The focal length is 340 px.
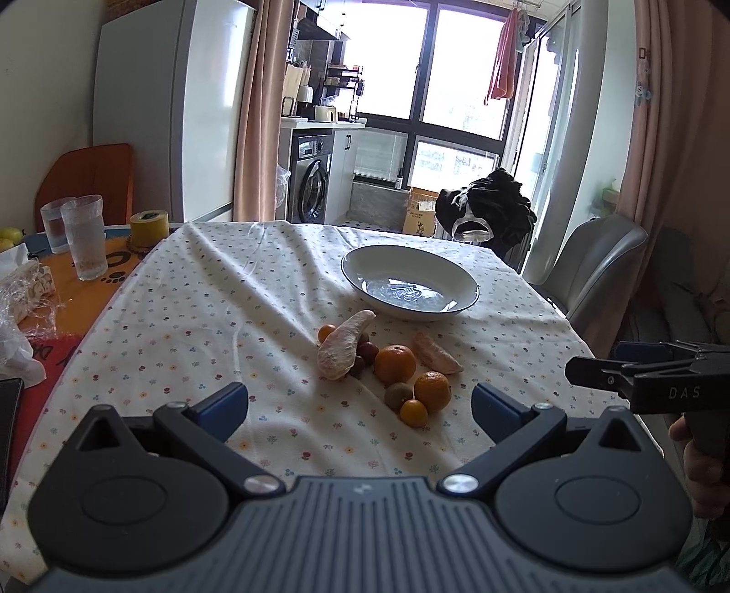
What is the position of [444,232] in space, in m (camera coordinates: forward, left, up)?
(1.480, -0.375, 0.323)

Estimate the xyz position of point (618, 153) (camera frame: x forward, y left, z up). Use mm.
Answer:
(1053, -1127, 663)

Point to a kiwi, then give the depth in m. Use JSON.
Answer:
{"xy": [398, 394], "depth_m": 0.309}

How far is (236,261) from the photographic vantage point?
52.5cm

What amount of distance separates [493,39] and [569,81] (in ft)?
4.519

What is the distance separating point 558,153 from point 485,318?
1243 mm

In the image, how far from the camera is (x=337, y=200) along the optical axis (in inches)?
104.12

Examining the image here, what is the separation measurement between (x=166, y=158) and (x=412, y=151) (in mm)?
2319

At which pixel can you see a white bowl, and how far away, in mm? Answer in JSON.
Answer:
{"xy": [410, 285], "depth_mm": 530}

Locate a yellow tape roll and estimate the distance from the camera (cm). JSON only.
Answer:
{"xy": [148, 226], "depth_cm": 52.5}

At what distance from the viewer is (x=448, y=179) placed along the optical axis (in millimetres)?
2840

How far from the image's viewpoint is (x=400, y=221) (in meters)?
2.942

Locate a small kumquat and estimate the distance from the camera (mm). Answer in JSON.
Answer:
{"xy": [413, 414], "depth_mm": 295}

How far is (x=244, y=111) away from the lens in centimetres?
113.2

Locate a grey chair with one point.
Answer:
(592, 269)

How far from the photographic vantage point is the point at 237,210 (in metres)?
1.330

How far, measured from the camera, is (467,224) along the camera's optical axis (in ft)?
4.540

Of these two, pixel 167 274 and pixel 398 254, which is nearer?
pixel 167 274

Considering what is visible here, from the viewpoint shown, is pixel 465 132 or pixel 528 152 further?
pixel 465 132

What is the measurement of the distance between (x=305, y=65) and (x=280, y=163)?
139.2 centimetres

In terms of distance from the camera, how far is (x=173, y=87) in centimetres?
79.3

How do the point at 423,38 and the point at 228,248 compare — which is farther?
the point at 423,38
